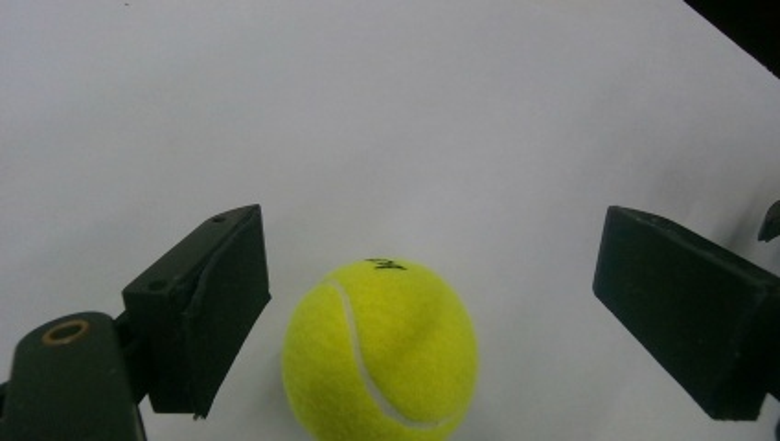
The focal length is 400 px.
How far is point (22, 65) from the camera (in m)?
0.180
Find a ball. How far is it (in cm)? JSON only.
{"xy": [381, 351], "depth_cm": 11.1}
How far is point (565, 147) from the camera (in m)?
0.245
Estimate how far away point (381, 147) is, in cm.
21.2
